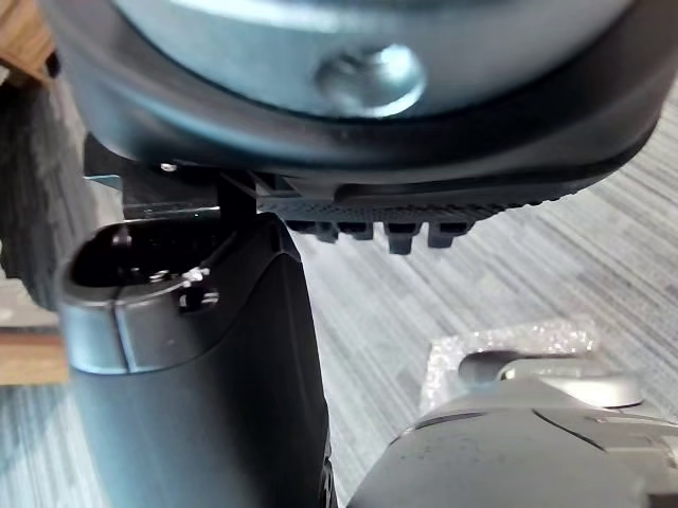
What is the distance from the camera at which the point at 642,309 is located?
48.1cm

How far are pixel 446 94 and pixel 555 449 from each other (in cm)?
13.0

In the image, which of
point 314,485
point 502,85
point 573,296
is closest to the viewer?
point 502,85

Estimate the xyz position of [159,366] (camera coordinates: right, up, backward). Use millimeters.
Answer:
(-28, -16, -48)

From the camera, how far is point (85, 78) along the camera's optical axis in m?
0.047

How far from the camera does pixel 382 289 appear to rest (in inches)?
25.83

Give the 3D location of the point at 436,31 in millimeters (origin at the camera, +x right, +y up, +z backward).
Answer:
(12, 29, -40)

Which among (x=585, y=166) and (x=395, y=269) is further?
(x=395, y=269)

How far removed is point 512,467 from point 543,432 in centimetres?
3.1

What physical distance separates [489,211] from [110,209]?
1.230 meters

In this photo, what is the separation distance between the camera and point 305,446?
0.236 feet

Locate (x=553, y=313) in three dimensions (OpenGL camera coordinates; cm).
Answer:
(34.4, -9.2, -52.9)

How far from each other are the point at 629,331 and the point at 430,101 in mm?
623

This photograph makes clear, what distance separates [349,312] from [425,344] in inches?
6.65

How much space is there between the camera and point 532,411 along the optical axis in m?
0.160

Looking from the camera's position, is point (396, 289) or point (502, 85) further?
point (396, 289)

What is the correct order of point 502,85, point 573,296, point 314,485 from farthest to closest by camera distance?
point 573,296 > point 314,485 > point 502,85

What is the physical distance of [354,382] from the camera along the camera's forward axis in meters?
0.665

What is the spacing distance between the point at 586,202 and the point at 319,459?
615 mm

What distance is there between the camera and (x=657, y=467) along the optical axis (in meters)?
0.105

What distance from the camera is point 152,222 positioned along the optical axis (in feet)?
0.187

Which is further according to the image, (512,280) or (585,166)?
(512,280)

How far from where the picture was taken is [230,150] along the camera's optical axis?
0.053 metres
